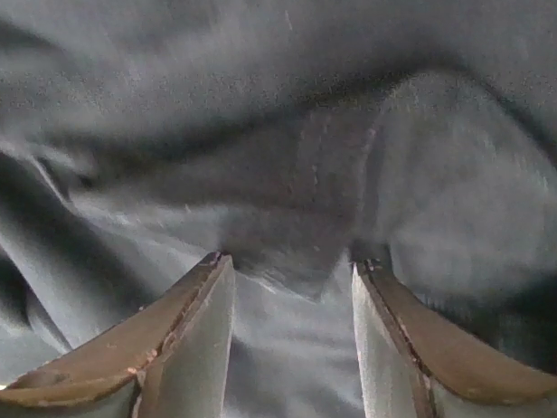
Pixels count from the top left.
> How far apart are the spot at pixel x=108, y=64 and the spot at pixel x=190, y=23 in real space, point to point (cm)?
Roughly 2.6 cm.
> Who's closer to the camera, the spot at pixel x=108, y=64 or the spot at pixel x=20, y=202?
That would be the spot at pixel x=108, y=64.
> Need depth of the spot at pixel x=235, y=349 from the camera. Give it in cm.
I'd say 28.2 cm.
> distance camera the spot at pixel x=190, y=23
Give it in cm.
Maybe 13.0 cm.
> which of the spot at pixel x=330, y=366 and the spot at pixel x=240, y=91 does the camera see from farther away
The spot at pixel x=330, y=366, it's more distant.
